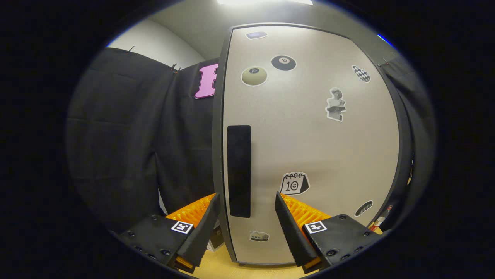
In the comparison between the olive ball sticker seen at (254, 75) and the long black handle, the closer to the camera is the long black handle.
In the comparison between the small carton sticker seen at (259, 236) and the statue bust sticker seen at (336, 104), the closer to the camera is the statue bust sticker.
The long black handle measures 30mm across.
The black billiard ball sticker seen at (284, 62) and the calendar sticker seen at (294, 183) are 228mm apart.
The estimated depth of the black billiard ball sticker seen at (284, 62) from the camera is 169mm.
